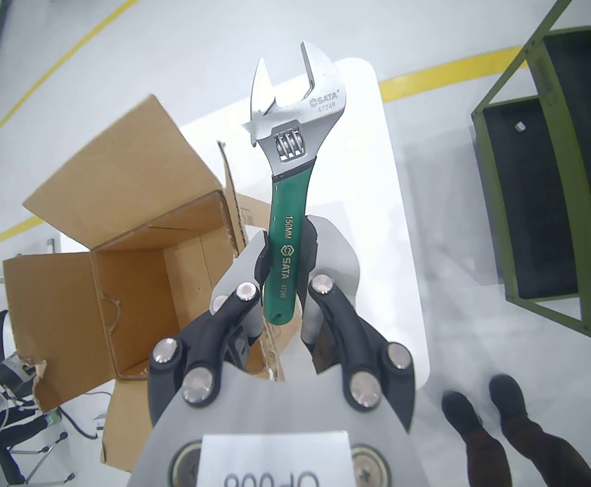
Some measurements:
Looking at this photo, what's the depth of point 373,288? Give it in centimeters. 37 centimeters
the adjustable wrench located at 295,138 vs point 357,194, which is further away Point 357,194
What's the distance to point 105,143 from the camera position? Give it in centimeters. 24 centimeters
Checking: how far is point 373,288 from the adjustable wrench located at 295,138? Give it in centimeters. 33 centimeters
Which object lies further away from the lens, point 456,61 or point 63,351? Point 456,61
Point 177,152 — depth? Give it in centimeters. 25 centimeters
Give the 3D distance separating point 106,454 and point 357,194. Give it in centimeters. 58 centimeters
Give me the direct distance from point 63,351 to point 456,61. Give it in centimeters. 151 centimeters
